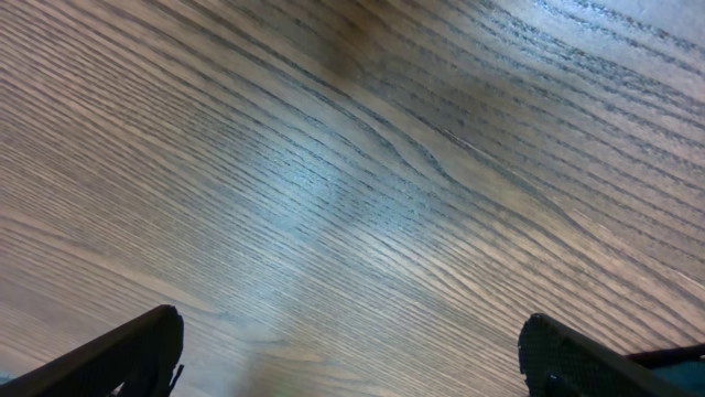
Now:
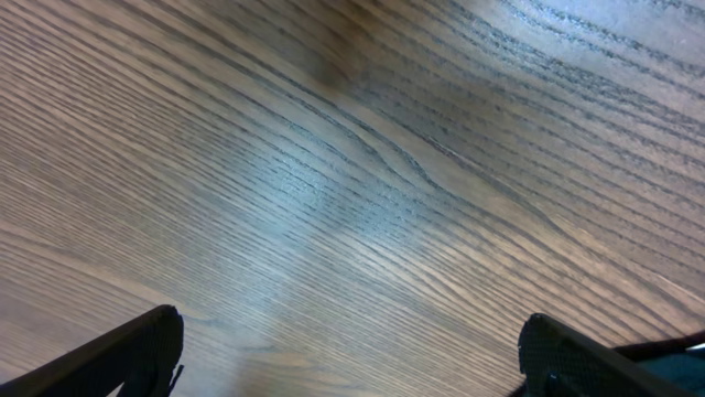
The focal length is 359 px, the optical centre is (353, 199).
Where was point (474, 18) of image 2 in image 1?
[493, 7]
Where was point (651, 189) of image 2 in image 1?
[673, 183]
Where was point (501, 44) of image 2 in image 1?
[521, 34]
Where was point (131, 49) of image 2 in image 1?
[146, 40]
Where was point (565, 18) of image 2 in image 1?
[588, 6]
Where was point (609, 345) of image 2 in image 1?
[624, 345]
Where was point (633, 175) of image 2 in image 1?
[655, 169]
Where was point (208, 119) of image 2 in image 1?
[222, 111]
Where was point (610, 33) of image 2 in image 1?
[635, 22]
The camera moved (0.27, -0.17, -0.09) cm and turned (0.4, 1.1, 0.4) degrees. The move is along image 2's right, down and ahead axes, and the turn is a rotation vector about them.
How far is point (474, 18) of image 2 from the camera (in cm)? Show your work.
Match in image 1: (493, 7)
Lens distortion: small
Without the rotation = (493, 7) rotated by (-0.4, -1.1, -0.4) degrees = (483, 11)
Shift in x = 483 - 474 = 9 px, too small to triangulate
Estimated depth ≈ 10.4 cm
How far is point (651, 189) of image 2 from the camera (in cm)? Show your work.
Match in image 1: (673, 183)
Lens distortion: small
Without the rotation = (673, 183) rotated by (-0.4, -1.1, -0.4) degrees = (661, 184)
Shift in x = 661 - 651 = 10 px
Pixels from centre = 661 - 353 = 308 px
Depth = (focal length × move right - pixels from centre × move ahead) / shift = (359 × 0.27 - 308 × (-0.09)) / 10 = (96.93 - (-27.72)) / 10 = 124.65 / 10 = 12.5 cm
